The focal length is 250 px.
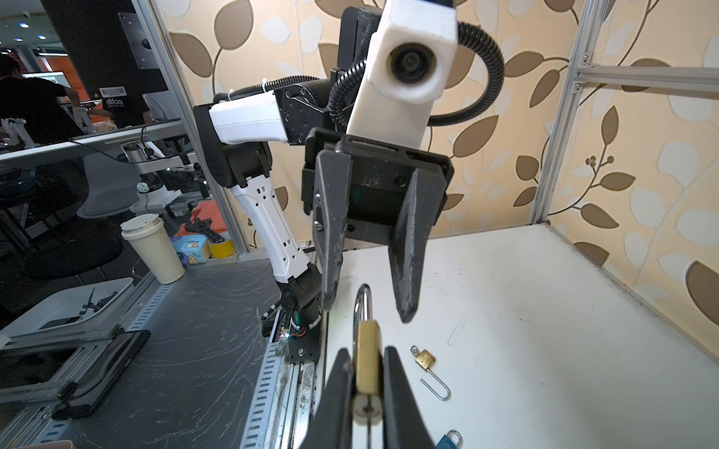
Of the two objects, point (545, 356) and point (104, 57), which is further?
point (104, 57)

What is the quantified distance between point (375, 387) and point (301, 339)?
53.9 centimetres

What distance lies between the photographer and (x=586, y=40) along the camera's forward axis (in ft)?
2.099

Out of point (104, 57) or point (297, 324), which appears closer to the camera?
point (297, 324)

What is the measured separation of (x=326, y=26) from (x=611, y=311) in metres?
0.883

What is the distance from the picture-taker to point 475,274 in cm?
68.1

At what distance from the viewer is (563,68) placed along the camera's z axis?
0.688 meters

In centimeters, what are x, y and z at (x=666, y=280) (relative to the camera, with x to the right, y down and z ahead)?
(63.7, 12.6, 53.7)

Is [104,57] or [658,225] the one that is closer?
[658,225]

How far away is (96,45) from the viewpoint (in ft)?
1.972

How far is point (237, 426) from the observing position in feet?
1.417

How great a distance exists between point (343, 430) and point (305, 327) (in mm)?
552

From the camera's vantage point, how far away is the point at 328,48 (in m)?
0.617

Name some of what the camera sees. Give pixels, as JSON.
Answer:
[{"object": "shackle", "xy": [361, 303]}]

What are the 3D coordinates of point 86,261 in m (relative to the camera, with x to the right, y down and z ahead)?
(-1.316, 0.190, 1.172)

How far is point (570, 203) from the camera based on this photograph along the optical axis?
0.762 m

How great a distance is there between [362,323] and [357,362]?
0.055 ft

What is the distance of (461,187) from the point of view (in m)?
0.829
